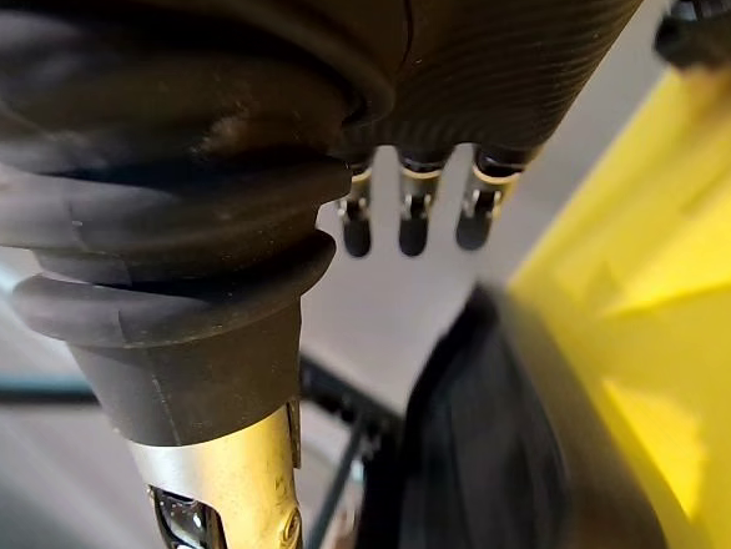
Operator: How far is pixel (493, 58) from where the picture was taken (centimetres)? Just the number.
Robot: 6.6
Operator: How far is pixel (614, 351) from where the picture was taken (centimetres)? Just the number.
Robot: 14.5
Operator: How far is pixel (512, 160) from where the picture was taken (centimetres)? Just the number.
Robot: 11.6
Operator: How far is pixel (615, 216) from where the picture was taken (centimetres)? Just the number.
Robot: 19.1
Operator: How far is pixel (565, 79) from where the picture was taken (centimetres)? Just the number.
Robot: 7.2
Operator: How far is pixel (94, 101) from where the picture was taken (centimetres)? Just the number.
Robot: 3.9
